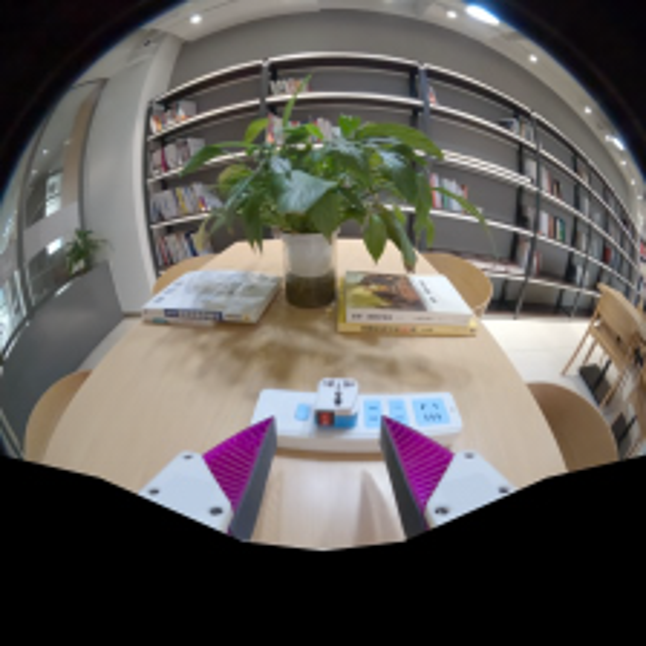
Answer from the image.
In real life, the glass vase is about twelve centimetres long.
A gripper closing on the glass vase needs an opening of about eight centimetres.
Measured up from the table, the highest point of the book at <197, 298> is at four centimetres.
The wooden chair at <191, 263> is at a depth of seventy-eight centimetres.
